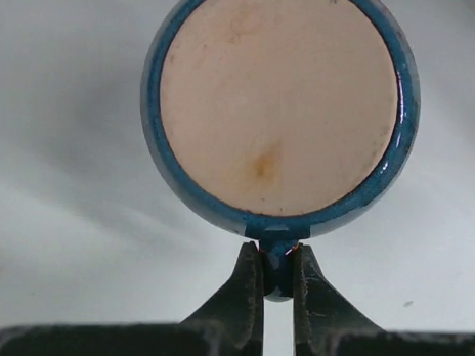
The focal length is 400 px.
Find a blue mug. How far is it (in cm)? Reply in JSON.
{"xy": [277, 232], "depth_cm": 11.2}
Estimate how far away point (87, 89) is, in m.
0.18
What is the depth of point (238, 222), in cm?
11.0
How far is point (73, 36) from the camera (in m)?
0.18
